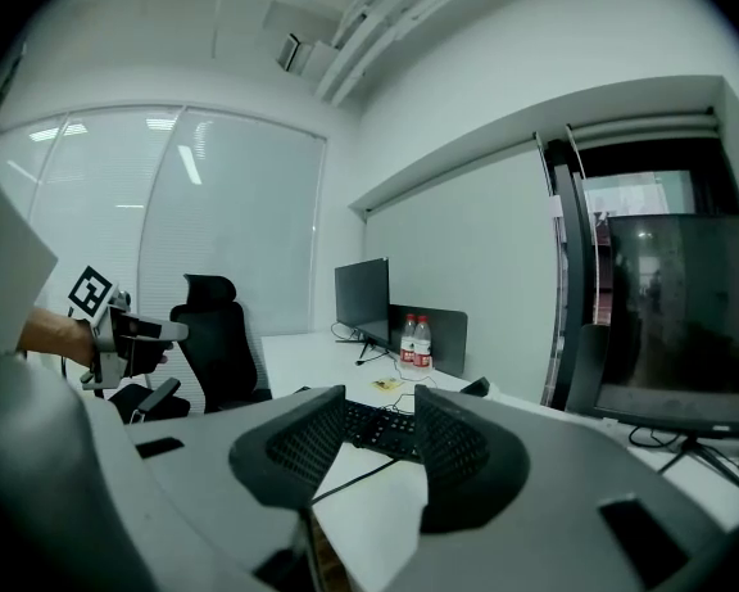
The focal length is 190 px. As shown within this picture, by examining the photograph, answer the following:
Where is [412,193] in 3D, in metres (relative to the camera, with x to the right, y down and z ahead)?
(0.262, -0.636, 1.093)

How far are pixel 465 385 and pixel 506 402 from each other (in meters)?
0.152

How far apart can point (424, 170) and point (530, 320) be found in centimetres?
89.8

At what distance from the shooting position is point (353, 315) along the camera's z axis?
104.3cm

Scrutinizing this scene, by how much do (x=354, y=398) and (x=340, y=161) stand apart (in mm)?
1669

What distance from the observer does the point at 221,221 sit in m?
0.999

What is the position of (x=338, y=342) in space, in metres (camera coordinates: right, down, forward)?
(-0.188, 0.276, 1.136)

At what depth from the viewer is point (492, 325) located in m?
0.712

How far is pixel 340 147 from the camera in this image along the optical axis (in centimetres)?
138.7

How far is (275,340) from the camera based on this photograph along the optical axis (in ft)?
3.546

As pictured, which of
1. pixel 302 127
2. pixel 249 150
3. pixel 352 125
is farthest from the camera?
pixel 352 125

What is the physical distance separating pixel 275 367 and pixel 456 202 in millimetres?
1103

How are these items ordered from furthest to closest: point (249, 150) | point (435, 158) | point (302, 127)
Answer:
point (302, 127) → point (249, 150) → point (435, 158)

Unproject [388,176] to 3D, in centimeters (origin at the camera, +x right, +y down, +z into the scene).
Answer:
(10.7, -72.3, 105.4)

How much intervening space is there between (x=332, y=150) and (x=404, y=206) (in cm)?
84.0

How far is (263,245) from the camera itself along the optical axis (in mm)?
1167

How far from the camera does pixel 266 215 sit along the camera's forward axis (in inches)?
45.62

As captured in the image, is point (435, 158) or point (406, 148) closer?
point (435, 158)

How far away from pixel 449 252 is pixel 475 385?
636 mm

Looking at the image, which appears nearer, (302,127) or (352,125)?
(302,127)

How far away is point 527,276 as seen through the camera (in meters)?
0.593

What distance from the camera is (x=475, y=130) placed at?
0.582m

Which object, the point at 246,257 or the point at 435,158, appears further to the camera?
the point at 246,257
